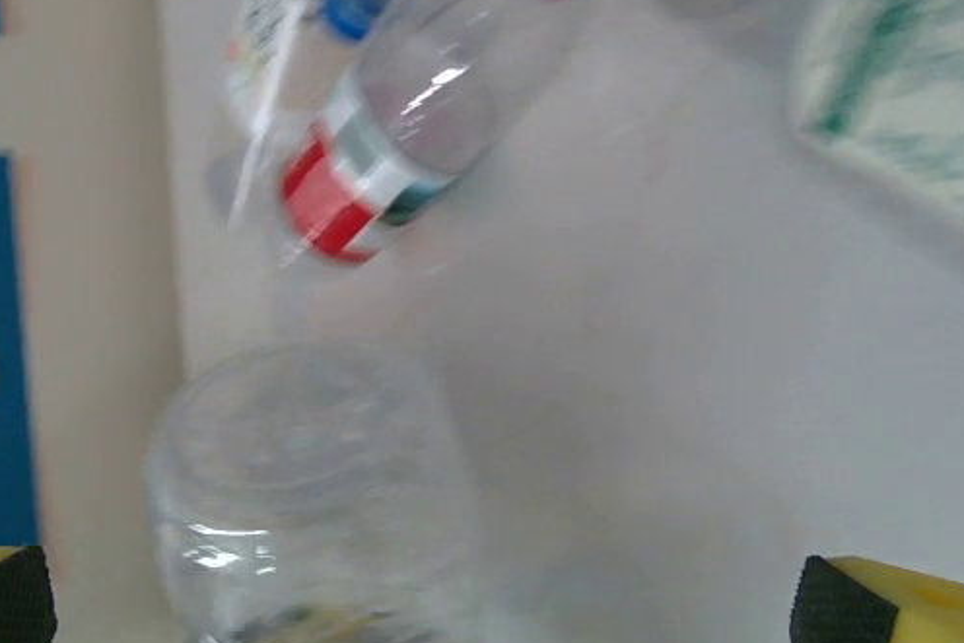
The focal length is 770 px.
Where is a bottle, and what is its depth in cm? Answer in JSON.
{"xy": [465, 49], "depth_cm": 27.4}
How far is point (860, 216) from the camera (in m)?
0.194
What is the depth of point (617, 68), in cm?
25.8
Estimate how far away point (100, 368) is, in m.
0.741
